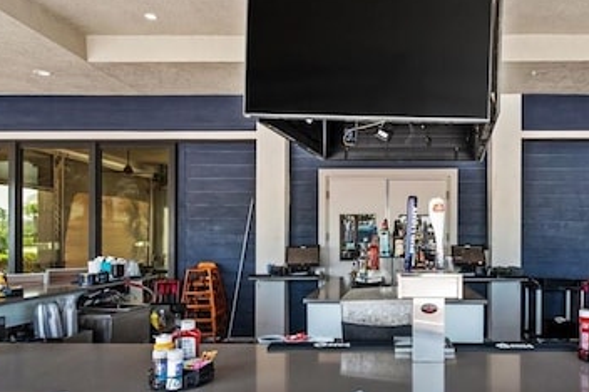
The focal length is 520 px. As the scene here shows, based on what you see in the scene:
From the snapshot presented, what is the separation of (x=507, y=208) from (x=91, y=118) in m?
5.44

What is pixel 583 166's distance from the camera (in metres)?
6.16

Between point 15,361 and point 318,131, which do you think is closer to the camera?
point 15,361

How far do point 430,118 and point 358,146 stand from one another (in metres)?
1.98

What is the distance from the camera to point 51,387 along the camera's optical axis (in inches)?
65.8

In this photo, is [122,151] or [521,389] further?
[122,151]

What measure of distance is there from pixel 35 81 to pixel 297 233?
3426mm

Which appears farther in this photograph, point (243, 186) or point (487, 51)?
point (243, 186)

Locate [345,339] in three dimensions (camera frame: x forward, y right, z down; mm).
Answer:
(2503, 260, 712)

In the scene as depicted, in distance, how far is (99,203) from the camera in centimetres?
745

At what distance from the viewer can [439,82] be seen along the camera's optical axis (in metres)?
2.16

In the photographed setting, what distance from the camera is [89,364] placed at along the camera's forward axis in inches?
76.8

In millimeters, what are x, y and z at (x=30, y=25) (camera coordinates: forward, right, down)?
(4794, -2105, -1368)

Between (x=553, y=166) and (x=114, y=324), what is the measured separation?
531 centimetres

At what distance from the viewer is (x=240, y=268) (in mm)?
6926

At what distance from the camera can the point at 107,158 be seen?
7.47 metres

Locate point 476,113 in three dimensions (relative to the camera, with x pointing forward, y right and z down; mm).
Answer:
(2109, 768, -348)

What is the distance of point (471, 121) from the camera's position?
7.03ft

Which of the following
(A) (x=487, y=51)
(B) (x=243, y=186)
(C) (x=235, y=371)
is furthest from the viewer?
(B) (x=243, y=186)

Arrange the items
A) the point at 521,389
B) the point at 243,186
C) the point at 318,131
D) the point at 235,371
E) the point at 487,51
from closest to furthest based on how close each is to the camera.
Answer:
the point at 521,389, the point at 235,371, the point at 487,51, the point at 318,131, the point at 243,186

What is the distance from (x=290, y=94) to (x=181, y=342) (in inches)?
43.3

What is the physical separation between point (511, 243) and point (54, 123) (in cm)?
604

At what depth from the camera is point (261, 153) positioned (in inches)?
269
